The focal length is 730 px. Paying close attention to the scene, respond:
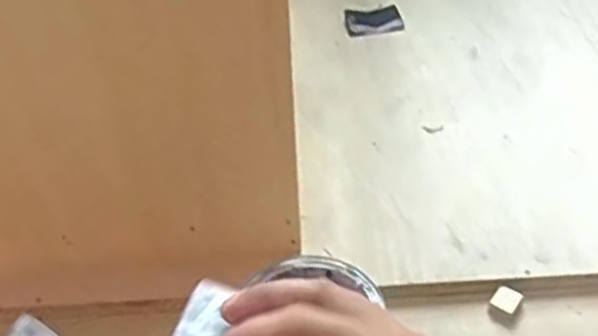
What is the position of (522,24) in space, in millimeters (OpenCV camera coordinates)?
(425, -271, 1372)

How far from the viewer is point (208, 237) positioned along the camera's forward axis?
103.0 cm

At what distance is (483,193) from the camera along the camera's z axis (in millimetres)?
1126

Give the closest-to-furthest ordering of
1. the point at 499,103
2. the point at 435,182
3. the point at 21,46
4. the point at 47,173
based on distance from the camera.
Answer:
the point at 21,46 < the point at 47,173 < the point at 435,182 < the point at 499,103

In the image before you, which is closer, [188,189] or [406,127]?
[188,189]

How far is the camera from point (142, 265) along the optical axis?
3.426ft

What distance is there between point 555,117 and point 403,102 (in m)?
0.260

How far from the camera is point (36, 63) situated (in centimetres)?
88.8

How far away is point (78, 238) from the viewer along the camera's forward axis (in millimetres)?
1012

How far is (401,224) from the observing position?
3.598 ft

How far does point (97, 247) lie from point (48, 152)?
151mm

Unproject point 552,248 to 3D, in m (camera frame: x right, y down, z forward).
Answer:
(0.362, 0.115, 1.018)

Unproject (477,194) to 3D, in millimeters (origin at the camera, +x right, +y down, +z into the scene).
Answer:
(279, 42, 1124)

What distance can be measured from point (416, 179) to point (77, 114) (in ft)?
1.692

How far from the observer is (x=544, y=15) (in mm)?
1391

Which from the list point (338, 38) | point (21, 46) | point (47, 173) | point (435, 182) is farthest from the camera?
point (338, 38)

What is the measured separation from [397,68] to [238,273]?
51.9 cm

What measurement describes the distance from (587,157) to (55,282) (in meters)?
0.831

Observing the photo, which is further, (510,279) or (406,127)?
(406,127)

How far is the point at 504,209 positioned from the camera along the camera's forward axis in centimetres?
110.0

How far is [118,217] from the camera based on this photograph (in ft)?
3.310

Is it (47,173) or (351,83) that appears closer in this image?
(47,173)

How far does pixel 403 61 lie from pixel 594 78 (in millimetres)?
344
